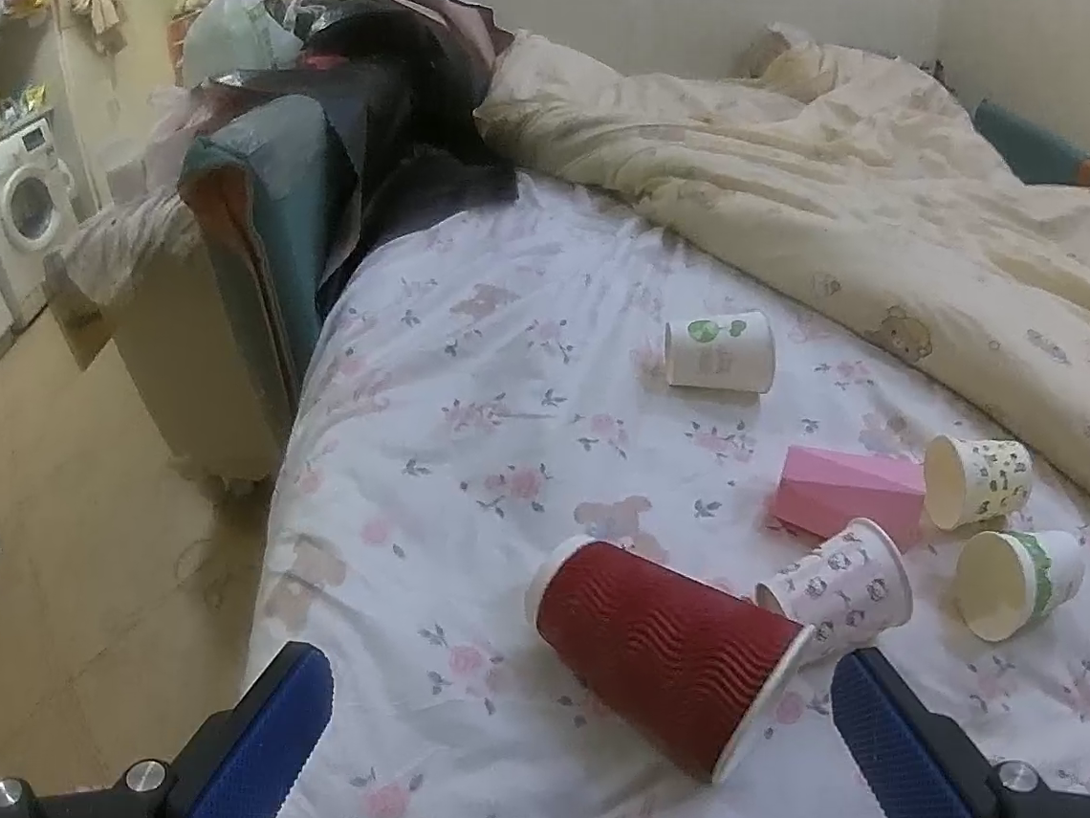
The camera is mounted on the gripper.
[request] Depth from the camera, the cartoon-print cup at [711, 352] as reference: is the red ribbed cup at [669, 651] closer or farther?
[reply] Closer.
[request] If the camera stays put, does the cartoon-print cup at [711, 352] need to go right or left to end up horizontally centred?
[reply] Left.
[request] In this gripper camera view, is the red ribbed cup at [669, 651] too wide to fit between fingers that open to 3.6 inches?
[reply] No.
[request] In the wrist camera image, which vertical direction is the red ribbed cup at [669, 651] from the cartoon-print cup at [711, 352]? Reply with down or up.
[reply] Down.
